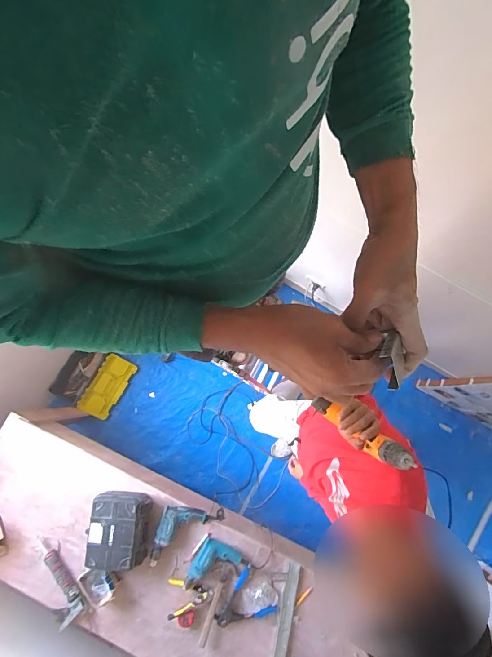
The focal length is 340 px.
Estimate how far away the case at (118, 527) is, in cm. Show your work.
Opposite edges: (118, 491), (118, 573)
Actual size: about 33.4 cm
Size in the image = 573 - 491 = 82 px
Distance from the camera = focal length * actual size / size in the image = 340 * 33.4 / 82 = 138.5 cm
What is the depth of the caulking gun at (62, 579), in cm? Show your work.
Opposite edges: (41, 538), (63, 630)
Actual size: about 38.7 cm
Size in the image = sqrt((63 - 41)^2 + (630 - 538)^2) = 95 px
Distance from the camera = focal length * actual size / size in the image = 340 * 38.7 / 95 = 138.5 cm
